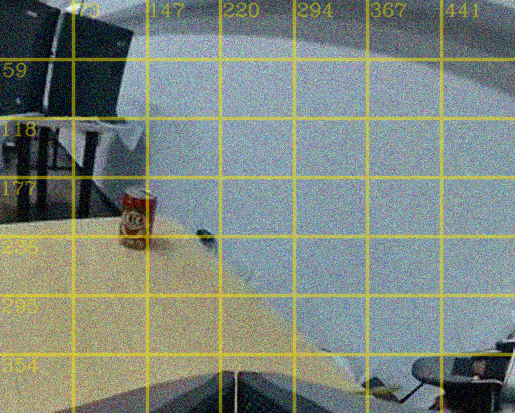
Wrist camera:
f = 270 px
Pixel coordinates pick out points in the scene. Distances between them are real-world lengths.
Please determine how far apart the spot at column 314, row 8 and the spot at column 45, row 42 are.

108.9 cm.

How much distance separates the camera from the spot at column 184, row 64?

135.6 cm.

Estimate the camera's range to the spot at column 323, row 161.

91.5 cm.

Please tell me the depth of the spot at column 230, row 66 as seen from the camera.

116.1 cm.

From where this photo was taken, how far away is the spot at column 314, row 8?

90.6 cm.

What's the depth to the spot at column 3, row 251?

26.5 cm.

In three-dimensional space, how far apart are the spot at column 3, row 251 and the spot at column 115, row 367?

23.6 cm.

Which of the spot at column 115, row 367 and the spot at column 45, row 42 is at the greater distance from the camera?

The spot at column 45, row 42.

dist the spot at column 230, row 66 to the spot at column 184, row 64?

35.9 cm.

